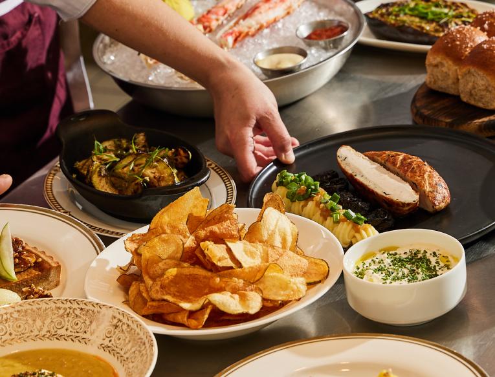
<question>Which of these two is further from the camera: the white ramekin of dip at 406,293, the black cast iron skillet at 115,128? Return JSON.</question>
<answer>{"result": "black cast iron skillet"}</answer>
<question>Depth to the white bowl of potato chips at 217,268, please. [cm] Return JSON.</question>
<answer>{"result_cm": 89.0}</answer>
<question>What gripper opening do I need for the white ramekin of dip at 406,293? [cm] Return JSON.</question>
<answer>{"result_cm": 10.7}</answer>
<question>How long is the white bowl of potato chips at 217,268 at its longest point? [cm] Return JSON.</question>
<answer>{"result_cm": 23.6}</answer>
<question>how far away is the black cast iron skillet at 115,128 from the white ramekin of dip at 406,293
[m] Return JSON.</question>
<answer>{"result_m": 0.502}</answer>
